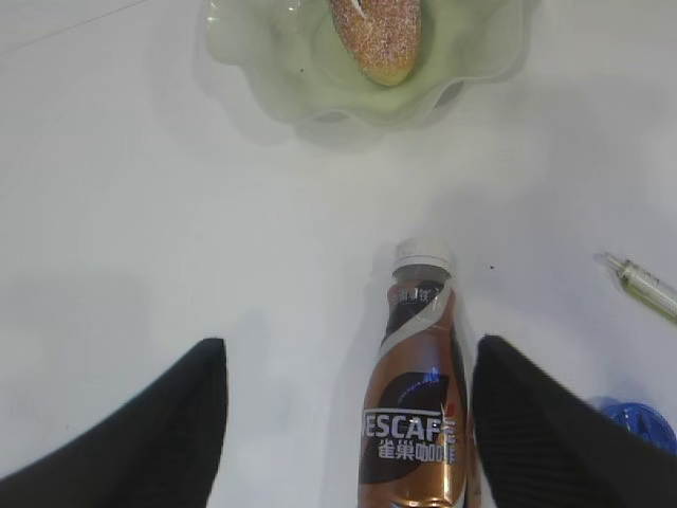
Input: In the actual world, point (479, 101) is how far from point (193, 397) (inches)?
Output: 12.4
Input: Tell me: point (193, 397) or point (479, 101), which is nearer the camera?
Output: point (193, 397)
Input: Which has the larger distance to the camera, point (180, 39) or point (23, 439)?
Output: point (180, 39)
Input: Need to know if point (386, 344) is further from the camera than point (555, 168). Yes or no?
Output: No.
